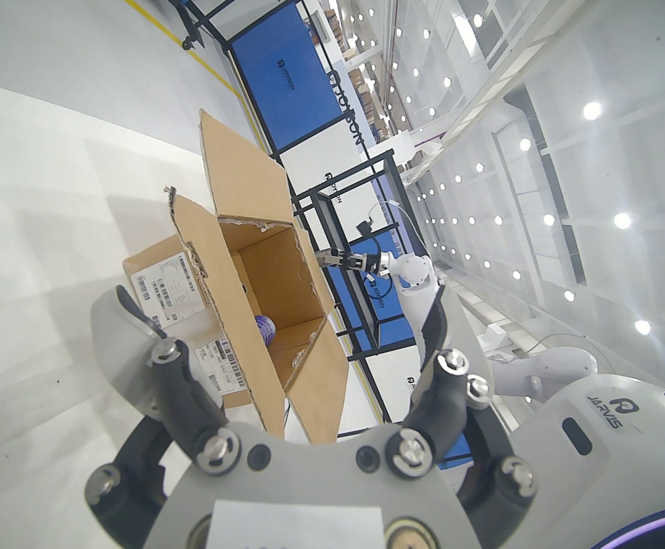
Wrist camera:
(1) In terms of distance from the camera, does the surface at x=223, y=72 exceed the surface at x=381, y=51?
Solution: No.
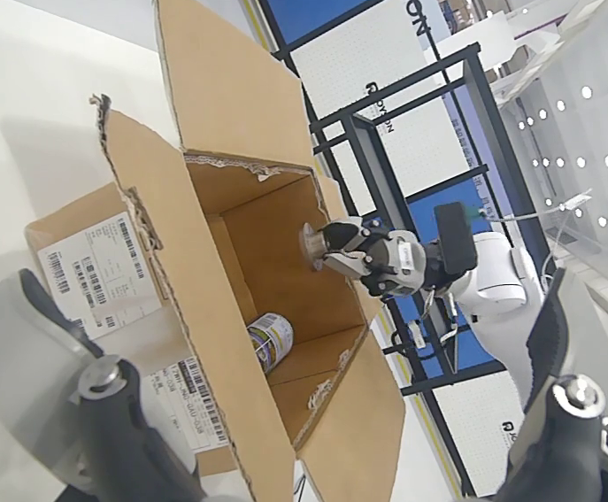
(2) In terms of distance from the camera, does the surface at x=369, y=70 exceed the surface at x=465, y=52?
Solution: Yes.
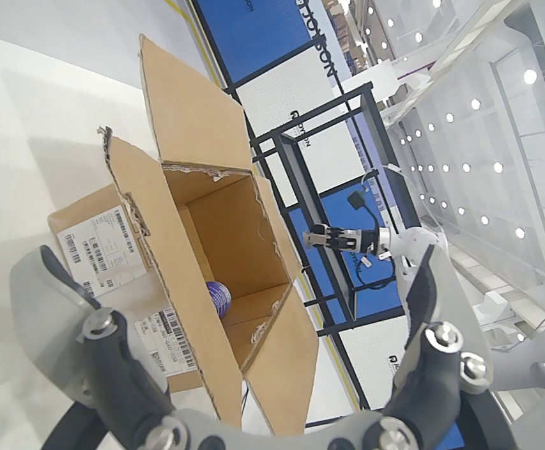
(3) In terms of distance from the camera, does the surface at x=329, y=390 exceed the surface at x=44, y=127?
Solution: Yes.
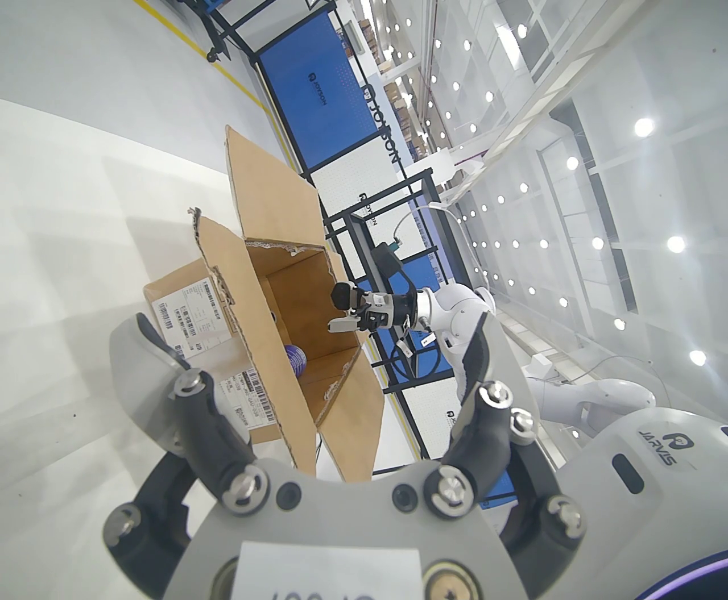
(4) In terms of distance from the camera, does the surface at x=531, y=344 exceed the surface at x=573, y=43?
Solution: Yes.
